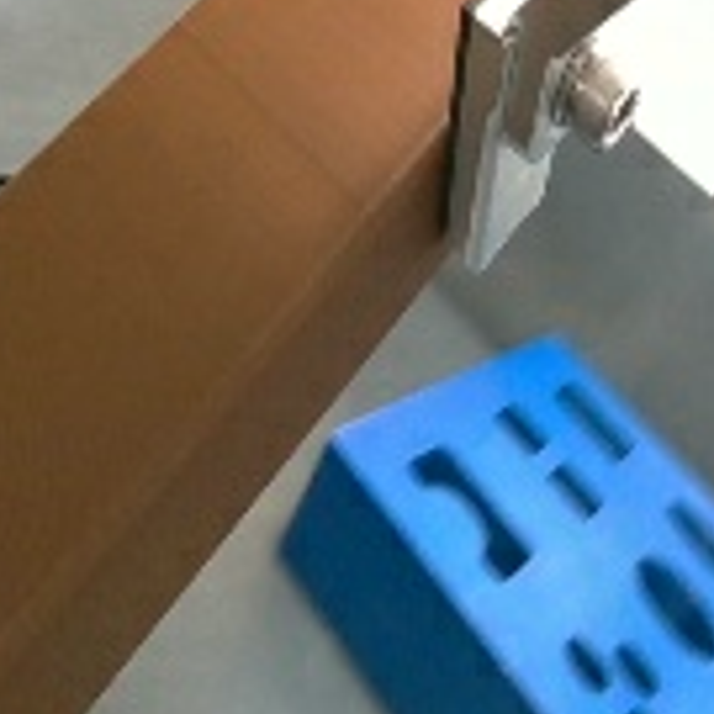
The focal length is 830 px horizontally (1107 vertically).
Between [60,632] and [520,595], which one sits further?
[520,595]

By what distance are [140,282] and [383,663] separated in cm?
22.5

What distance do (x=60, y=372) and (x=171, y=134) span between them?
0.032 meters

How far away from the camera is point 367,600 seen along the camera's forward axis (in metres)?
0.317

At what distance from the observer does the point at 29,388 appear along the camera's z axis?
10.8 centimetres

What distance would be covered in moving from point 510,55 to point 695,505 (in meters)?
0.384

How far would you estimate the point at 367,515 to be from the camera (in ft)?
1.024

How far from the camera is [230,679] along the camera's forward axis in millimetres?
291

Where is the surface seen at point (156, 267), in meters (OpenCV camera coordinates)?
(-0.028, -0.009, 0.114)

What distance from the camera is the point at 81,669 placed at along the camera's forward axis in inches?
4.48

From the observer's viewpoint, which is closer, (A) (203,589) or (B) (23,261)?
(B) (23,261)

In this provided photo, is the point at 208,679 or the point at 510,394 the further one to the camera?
the point at 510,394

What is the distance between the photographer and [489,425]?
0.387 meters

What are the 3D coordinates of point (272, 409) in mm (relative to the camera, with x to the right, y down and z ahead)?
(-12, 6, 122)

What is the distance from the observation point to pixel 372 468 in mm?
318

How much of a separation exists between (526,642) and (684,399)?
26.3cm

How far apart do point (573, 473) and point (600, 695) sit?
11.2 cm

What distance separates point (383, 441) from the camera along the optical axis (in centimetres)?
33.4

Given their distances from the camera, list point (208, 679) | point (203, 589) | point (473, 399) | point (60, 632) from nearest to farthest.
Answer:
point (60, 632) < point (208, 679) < point (203, 589) < point (473, 399)

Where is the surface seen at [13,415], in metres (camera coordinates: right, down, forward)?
(-0.045, 0.006, 0.107)

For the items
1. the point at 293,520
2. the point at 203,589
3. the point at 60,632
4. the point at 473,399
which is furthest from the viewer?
the point at 473,399

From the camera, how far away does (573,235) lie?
1.795 feet
